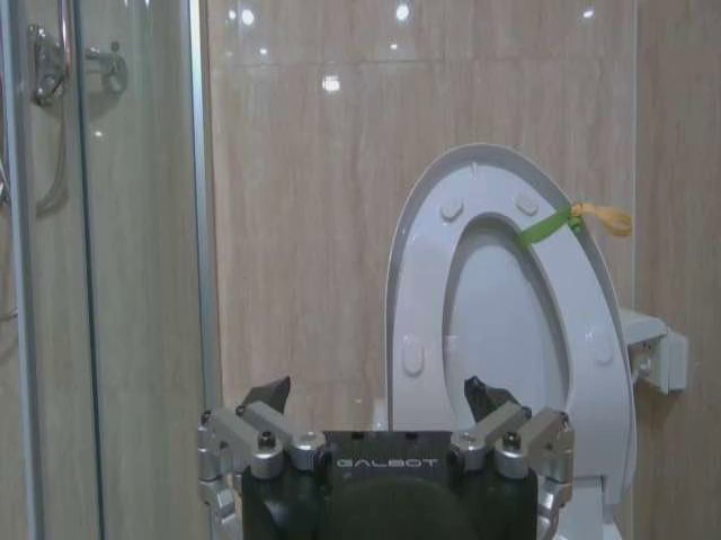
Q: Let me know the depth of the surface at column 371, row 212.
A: ~94.1 cm
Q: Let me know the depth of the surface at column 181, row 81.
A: ~87.8 cm
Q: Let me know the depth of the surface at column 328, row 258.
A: ~94.4 cm
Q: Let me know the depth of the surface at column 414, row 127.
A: ~93.5 cm
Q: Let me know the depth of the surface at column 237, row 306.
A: ~94.9 cm
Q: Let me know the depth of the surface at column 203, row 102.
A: ~90.5 cm
